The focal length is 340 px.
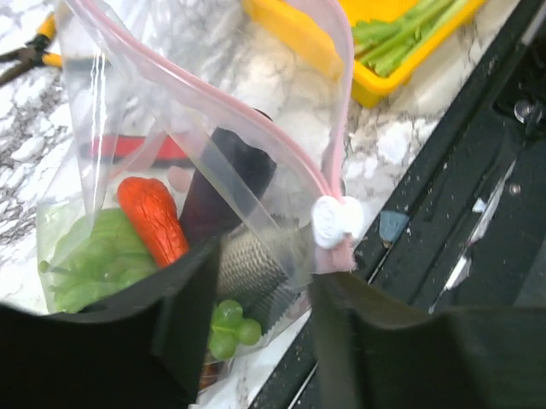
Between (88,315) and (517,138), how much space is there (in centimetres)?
44.8

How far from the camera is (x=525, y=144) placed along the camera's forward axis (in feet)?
1.213

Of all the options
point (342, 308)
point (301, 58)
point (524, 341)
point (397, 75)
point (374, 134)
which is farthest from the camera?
point (301, 58)

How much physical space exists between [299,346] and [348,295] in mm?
255

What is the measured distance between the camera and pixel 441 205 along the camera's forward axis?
35.5 cm

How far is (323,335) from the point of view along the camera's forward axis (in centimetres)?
9.7

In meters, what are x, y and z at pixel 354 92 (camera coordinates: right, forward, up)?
(0.089, 0.375, 0.131)

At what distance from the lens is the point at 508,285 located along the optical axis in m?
0.326

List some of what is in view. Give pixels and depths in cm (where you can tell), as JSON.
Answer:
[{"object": "pinkish zipper", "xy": [256, 128]}, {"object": "green cabbage", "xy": [90, 260], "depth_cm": 24.7}, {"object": "white slider", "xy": [337, 220], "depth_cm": 11.0}]

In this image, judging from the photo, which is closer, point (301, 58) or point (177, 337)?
point (177, 337)

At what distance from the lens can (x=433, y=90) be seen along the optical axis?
1.295ft

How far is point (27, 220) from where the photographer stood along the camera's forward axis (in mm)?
355

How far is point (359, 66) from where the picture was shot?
331mm

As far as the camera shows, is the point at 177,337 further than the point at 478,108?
No

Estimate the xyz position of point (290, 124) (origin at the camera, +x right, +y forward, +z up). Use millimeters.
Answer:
(17, 384, 96)

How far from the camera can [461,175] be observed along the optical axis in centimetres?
36.5

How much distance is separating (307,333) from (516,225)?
24.4 cm

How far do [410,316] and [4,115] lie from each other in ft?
1.629
